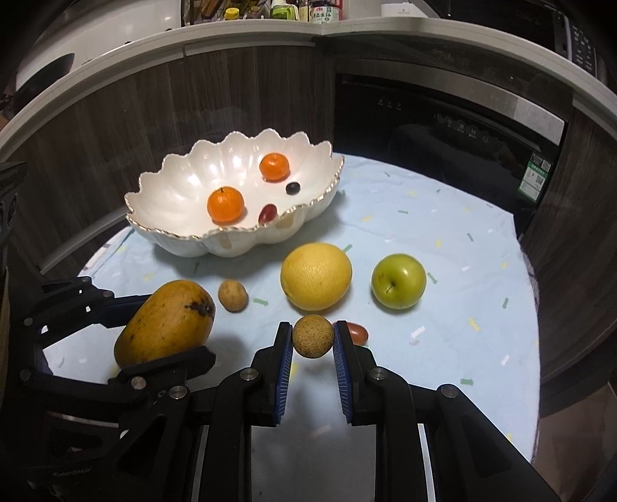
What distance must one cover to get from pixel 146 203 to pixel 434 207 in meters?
0.408

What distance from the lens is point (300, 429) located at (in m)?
0.134

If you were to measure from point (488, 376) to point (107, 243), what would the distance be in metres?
0.506

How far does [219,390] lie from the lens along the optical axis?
0.225ft

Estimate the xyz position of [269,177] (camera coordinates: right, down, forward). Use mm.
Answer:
(-63, -133, 336)

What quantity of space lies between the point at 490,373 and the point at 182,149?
676 millimetres

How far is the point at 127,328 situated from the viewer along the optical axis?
0.101m

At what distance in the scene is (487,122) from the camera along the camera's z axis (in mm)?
287

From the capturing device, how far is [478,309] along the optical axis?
19.1cm

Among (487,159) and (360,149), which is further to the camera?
(360,149)

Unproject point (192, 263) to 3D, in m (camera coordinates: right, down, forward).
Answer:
(-0.132, -0.003, 0.242)

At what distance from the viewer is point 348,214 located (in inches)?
11.74

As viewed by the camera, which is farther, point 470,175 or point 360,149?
point 360,149

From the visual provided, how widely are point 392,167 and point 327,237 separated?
0.797ft

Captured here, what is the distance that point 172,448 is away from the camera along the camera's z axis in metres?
0.042

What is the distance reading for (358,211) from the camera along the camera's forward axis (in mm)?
302

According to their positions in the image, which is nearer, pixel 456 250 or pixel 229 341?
pixel 229 341

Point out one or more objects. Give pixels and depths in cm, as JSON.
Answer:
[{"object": "round table", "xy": [482, 340], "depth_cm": 16.7}, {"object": "small round brown fruit", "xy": [312, 336], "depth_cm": 10.9}]
